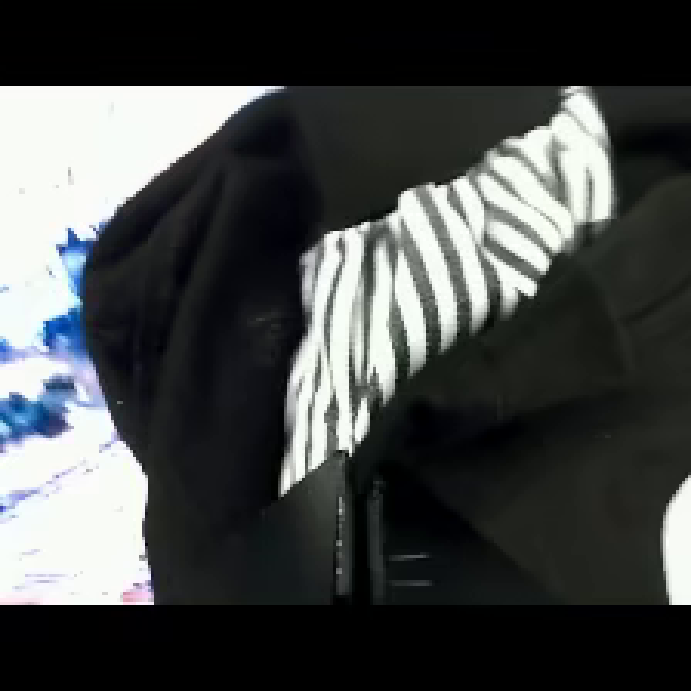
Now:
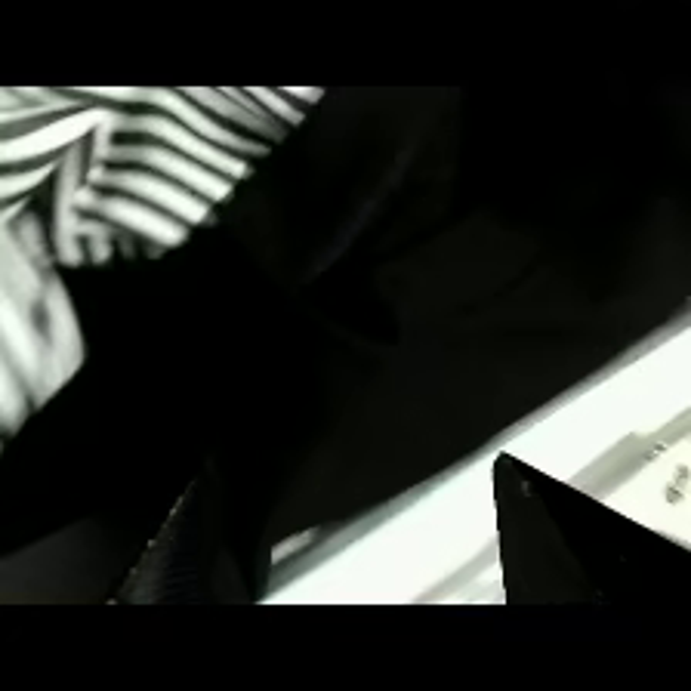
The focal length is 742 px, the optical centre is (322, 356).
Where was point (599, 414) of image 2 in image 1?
out of view
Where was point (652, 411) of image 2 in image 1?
out of view
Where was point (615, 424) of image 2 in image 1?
out of view
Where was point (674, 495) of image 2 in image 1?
out of view
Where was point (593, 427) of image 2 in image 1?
out of view
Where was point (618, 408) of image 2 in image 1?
out of view
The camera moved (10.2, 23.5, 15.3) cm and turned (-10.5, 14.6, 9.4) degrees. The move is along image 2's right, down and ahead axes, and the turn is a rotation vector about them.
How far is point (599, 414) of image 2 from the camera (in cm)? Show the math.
Same point in image 1: out of view, so can't triangulate
Depth: about 35.1 cm
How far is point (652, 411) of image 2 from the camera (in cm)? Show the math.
Same point in image 1: out of view, so can't triangulate
Depth: about 36.9 cm
